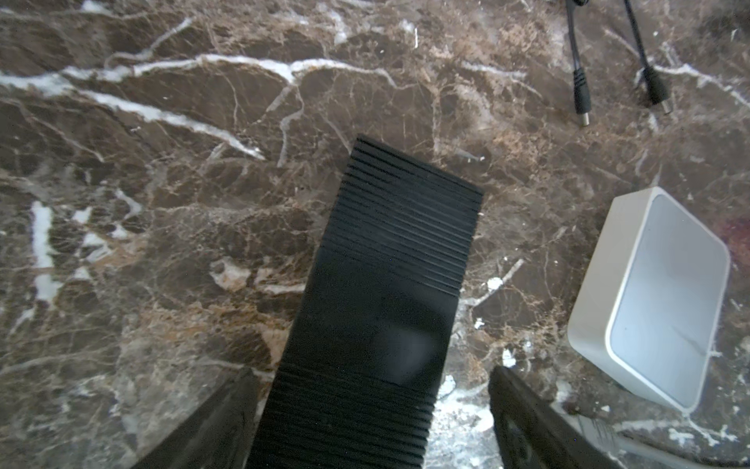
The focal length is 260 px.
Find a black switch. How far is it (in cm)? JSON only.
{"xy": [397, 243], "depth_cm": 11.6}
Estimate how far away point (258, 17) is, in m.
0.14
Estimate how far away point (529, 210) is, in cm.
16.3
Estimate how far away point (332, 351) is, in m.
0.10
